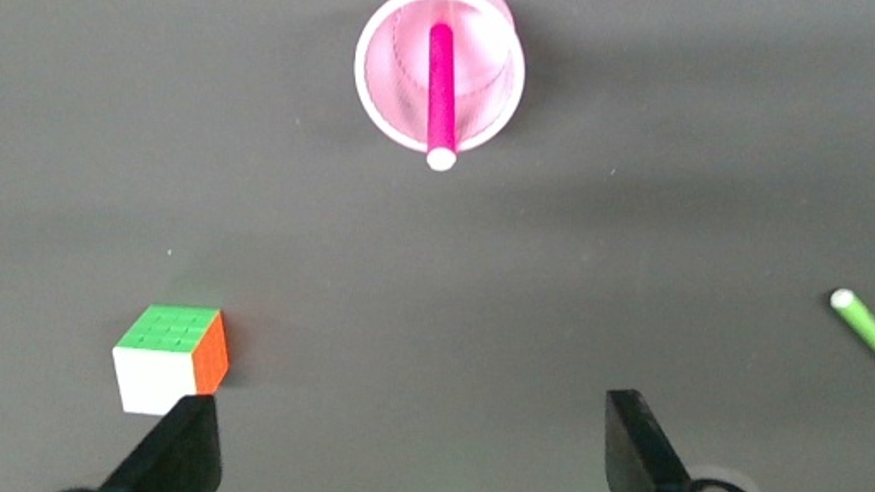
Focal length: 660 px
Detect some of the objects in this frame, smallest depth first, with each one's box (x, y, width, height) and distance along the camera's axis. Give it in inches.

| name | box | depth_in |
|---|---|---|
| pink marker | [427, 22, 31, 149] | 14.1 |
| rubik's cube | [113, 306, 116, 109] | 19.2 |

